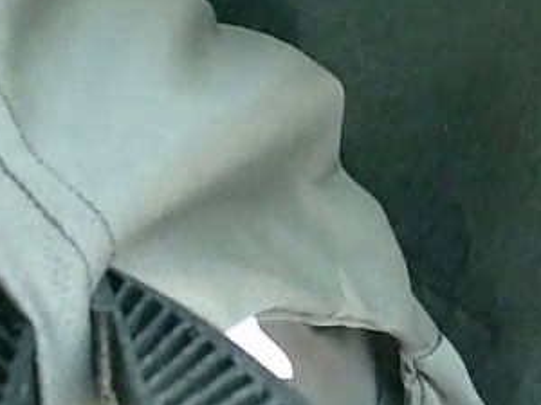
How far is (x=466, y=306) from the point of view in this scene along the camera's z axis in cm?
30.8

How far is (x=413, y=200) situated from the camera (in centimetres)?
31.0

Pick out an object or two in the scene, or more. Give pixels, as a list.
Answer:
- grey shirt (139, 128)

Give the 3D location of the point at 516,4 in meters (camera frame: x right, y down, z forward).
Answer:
(0.089, -0.072, 0.309)

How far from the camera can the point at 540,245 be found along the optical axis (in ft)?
1.006

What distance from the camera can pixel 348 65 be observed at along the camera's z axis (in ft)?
1.021

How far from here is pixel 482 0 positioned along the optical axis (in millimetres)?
310

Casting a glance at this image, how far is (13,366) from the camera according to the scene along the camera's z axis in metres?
0.100

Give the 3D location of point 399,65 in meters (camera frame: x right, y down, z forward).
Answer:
(0.048, -0.051, 0.310)

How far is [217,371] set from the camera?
0.319 feet

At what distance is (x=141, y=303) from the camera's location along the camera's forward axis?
110mm
